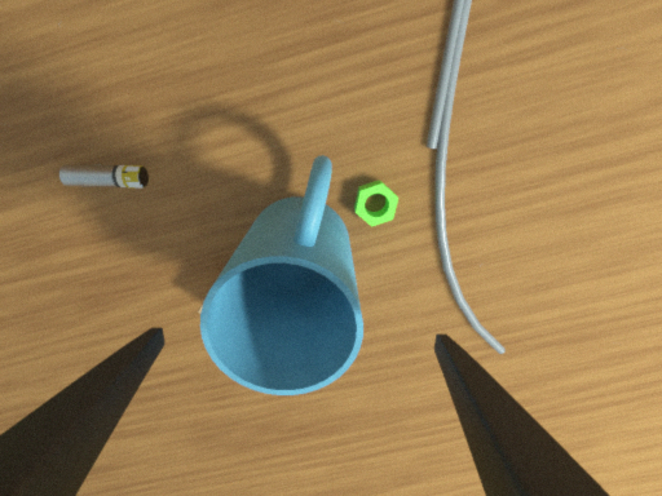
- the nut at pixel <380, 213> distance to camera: 25cm
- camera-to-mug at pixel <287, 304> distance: 25cm
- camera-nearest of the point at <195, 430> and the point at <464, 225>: The point at <464, 225>
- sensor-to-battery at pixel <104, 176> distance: 23cm
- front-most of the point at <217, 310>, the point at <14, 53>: The point at <217, 310>
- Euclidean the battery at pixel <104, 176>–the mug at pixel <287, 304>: 14cm
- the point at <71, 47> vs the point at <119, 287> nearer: The point at <71, 47>
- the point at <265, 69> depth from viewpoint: 22cm
